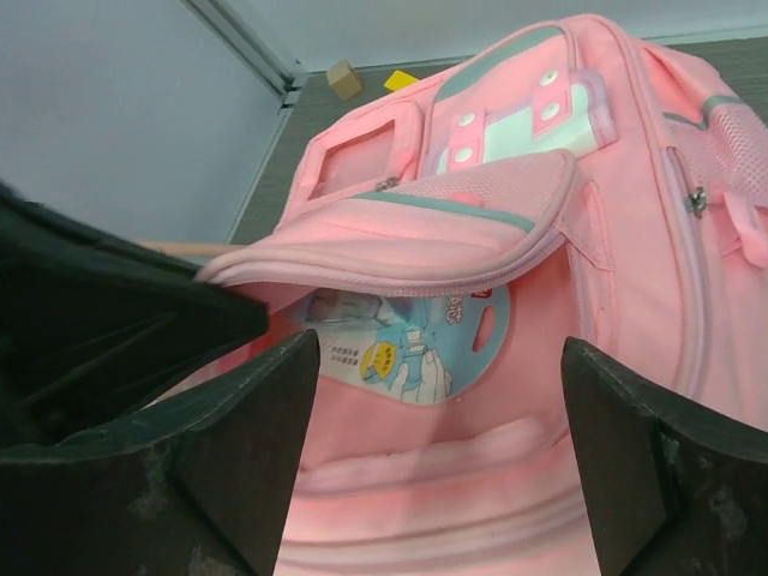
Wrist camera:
**Question:** How far apart are the fingertips and the blue-and-white printed packet seen at (409, 341) (millimetres)?
**Answer:** Straight-line range from the fingertips to the blue-and-white printed packet seen at (409, 341): 101 mm.

